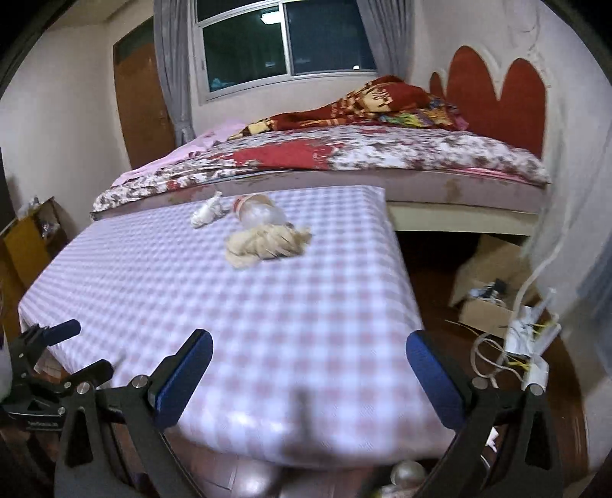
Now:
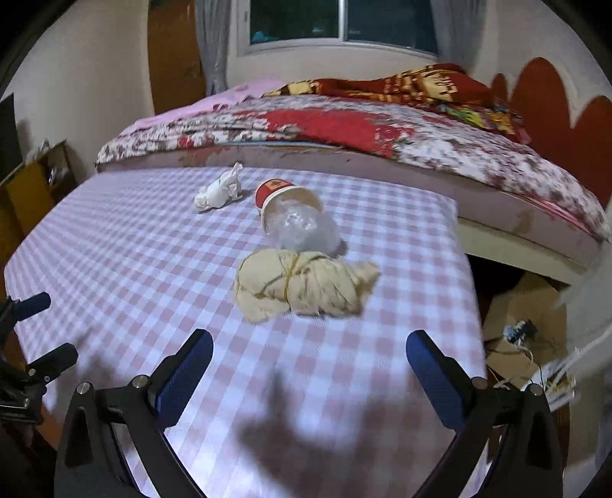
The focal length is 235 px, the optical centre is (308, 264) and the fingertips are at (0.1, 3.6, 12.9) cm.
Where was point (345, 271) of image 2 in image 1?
[286, 228]
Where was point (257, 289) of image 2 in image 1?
[239, 249]
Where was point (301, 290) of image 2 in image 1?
[263, 243]
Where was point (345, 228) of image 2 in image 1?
[293, 218]
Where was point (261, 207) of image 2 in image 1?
[236, 210]
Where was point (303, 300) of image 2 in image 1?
[265, 248]
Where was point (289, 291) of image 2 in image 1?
[257, 246]
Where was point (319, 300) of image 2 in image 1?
[273, 245]
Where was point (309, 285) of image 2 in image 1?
[267, 239]
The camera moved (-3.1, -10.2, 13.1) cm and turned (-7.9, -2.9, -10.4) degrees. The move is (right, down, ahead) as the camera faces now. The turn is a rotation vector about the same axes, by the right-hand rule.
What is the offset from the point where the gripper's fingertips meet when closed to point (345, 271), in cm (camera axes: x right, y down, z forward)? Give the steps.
Same point in image 1: (286, 228)
Lens distortion: small
With the camera's turn undone = (286, 228) rotated by (7.9, 2.9, 10.4) degrees = (307, 192)
Parallax in y = 192 - 271 = -79 px
Pixels from centre = 192 - 264 = -72 px
Depth = (focal length × move down - pixels from centre × move ahead) / parallax = (235 × (-10.2) - (-72) × 13.1) / (-79) = (-2397 - (-943.2)) / (-79) = -1453.8 / (-79) = 18.4 cm
Right of the camera = (x - centre x) × depth / focal length = (345 - 308) × 18.4 / 235 = 2.9 cm
Down from the camera = (y - centre y) × depth / focal length = (271 - 264) × 18.4 / 235 = 0.5 cm
Offset = (right, down, depth) - fingertips = (2.9, 0.5, 18.4) - (0.1, 3.6, 12.9) = (2.8, -3.1, 5.5) cm
Between the fingers? no
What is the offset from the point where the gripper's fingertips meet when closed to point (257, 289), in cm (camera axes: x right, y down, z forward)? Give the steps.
Same point in image 1: (239, 249)
Lens distortion: small
With the camera's turn undone = (239, 249) rotated by (7.9, 2.9, 10.4) degrees = (257, 205)
Parallax in y = 205 - 289 = -84 px
Pixels from centre = 205 - 264 = -59 px
Depth = (focal length × move down - pixels from centre × move ahead) / parallax = (235 × (-10.2) - (-59) × 13.1) / (-84) = (-2397 - (-772.9)) / (-84) = -1624.1 / (-84) = 19.3 cm
Right of the camera = (x - centre x) × depth / focal length = (257 - 308) × 19.3 / 235 = -4.2 cm
Down from the camera = (y - centre y) × depth / focal length = (289 - 264) × 19.3 / 235 = 2.1 cm
Offset = (right, down, depth) - fingertips = (-4.2, 2.1, 19.3) - (0.1, 3.6, 12.9) = (-4.3, -1.5, 6.4) cm
Between the fingers? no
